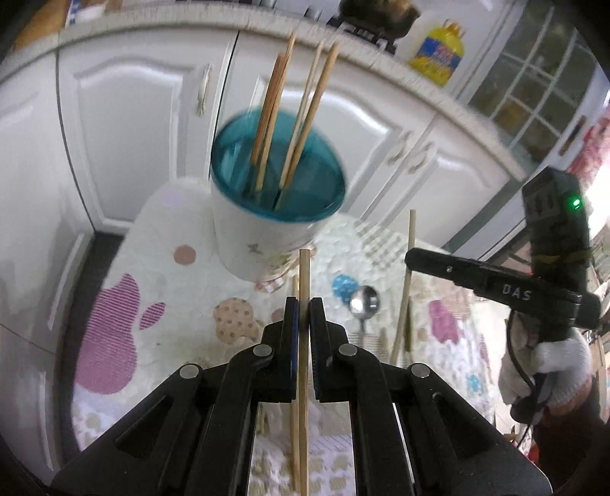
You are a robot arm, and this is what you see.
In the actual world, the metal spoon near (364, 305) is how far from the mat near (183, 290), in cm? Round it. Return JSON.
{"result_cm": 20}
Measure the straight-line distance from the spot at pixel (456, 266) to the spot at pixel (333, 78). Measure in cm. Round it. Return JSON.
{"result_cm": 40}
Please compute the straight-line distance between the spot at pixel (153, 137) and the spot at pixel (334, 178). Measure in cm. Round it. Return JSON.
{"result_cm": 44}
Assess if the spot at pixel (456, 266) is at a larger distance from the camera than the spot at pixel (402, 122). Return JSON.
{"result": false}
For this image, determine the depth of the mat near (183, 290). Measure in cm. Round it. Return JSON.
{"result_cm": 21}
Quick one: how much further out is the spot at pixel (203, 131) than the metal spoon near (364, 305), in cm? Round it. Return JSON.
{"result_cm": 15}
